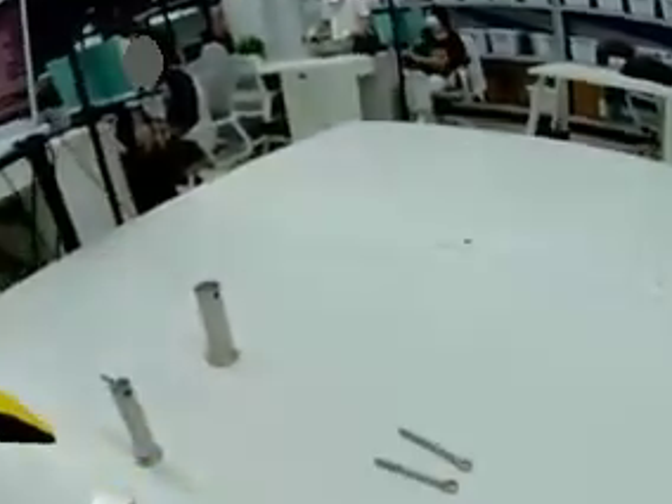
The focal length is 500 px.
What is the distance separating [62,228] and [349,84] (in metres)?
3.055

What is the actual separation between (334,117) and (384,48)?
3.176 feet

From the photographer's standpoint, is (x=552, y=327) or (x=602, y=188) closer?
(x=552, y=327)

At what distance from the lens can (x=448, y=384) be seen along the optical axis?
0.337m

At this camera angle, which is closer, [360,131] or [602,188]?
[602,188]

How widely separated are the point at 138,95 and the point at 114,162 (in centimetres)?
48.3

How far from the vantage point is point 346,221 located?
2.048ft

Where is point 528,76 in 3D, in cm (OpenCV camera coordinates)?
(200.6, -180.5, 463.3)

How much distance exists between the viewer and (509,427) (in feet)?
0.968

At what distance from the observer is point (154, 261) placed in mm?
570

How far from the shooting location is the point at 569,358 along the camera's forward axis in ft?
1.157

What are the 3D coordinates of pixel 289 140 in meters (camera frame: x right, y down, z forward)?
(-0.322, -0.864, 3.852)

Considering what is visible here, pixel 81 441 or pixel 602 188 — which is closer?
pixel 81 441

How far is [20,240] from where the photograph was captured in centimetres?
188.6

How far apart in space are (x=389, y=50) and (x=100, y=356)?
13.009ft

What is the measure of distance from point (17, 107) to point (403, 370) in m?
0.670

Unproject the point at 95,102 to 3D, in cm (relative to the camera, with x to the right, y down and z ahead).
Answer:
(-89.3, -63.0, 177.8)

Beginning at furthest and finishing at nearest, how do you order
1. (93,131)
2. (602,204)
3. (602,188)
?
1. (93,131)
2. (602,188)
3. (602,204)

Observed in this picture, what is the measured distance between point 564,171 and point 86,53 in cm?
173.2

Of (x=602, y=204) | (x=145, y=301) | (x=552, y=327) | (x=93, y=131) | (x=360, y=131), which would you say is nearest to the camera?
(x=552, y=327)

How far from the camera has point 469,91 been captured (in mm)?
4414

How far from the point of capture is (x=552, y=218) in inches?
23.49

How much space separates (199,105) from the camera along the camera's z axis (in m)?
2.411
